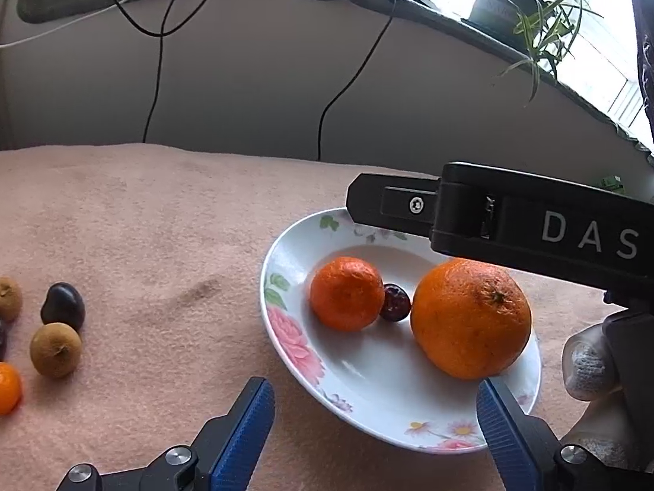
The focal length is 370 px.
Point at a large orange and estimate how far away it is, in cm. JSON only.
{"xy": [470, 319], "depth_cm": 18.5}
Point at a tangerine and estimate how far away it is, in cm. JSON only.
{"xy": [348, 295], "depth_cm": 19.4}
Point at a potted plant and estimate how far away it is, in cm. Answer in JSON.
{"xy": [526, 9], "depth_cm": 38.8}
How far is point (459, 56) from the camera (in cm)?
43.7
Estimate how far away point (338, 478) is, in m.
0.152
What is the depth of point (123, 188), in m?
0.223
